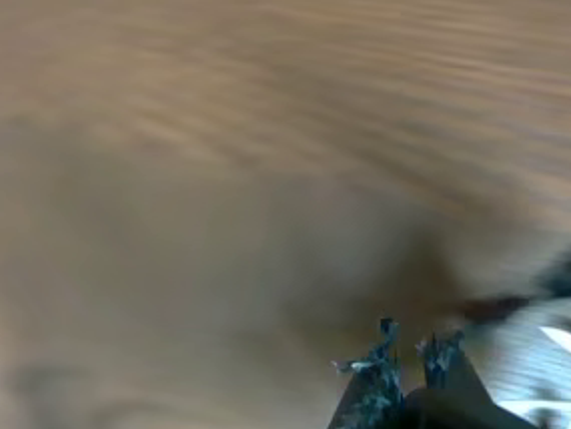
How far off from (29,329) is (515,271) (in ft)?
1.344

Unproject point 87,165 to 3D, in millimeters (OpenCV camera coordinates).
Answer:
(-151, -39, 539)

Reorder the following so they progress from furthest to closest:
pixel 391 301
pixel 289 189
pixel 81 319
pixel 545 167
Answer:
1. pixel 81 319
2. pixel 289 189
3. pixel 391 301
4. pixel 545 167

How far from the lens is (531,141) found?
350mm

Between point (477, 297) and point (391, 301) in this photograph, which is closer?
point (477, 297)

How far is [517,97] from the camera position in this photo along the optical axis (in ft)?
1.158

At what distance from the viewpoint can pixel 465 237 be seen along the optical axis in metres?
0.374

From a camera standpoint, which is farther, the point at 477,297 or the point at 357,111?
the point at 357,111

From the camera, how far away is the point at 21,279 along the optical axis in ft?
1.919

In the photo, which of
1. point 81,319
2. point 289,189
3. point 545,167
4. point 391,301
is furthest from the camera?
point 81,319

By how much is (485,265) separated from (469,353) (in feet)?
0.175

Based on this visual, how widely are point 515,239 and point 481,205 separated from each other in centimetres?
2.8

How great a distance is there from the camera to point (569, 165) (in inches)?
13.34

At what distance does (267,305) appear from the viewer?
0.452 m

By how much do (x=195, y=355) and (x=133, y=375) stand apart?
6.3cm

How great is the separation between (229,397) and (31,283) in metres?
0.211

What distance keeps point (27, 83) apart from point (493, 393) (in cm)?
44.4

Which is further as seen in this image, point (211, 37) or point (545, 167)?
point (211, 37)

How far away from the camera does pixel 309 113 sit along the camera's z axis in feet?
1.403

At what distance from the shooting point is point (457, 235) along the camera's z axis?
0.376 m

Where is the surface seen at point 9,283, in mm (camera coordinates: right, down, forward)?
(-227, 56, 594)

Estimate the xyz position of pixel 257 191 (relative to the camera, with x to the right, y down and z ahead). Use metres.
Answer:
(-0.017, -0.016, 0.452)

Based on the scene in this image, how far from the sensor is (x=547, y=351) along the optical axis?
352 millimetres
